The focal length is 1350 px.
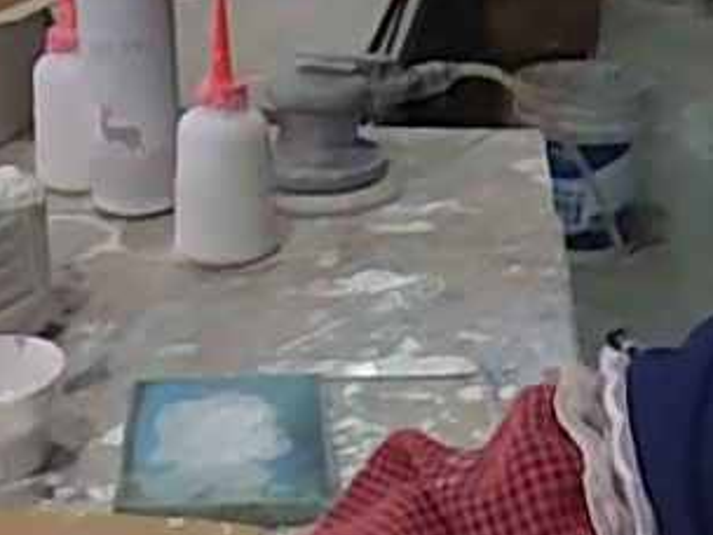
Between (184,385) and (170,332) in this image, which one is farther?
(170,332)

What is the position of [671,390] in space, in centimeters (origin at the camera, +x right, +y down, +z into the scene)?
(6.9, 2.7, 29.9)

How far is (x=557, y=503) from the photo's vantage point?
294 millimetres

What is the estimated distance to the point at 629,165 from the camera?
9.449 ft

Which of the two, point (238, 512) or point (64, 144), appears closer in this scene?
point (238, 512)

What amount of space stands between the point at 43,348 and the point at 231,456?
10.4 centimetres

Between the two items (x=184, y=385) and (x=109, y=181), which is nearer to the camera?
(x=184, y=385)

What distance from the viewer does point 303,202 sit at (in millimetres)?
914

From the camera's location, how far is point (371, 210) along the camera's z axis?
924 mm

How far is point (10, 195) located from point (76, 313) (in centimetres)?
9.2

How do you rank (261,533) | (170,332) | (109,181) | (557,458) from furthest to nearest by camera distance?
(109,181) → (170,332) → (261,533) → (557,458)

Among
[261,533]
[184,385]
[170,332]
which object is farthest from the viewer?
[170,332]

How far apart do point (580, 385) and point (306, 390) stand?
0.38 meters

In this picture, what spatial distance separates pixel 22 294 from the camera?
27.95 inches

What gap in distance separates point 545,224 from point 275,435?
33.1 cm

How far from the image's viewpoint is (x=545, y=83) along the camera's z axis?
110.86 inches

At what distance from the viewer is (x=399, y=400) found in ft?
2.26

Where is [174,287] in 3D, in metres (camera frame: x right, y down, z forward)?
(-0.111, 0.012, 0.815)

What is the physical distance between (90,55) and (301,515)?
427mm

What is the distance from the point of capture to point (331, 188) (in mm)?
929

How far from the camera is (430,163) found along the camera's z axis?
1.01m

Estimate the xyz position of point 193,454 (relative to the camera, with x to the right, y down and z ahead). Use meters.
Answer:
(-0.075, 0.085, 0.609)

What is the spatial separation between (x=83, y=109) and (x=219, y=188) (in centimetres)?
13.6
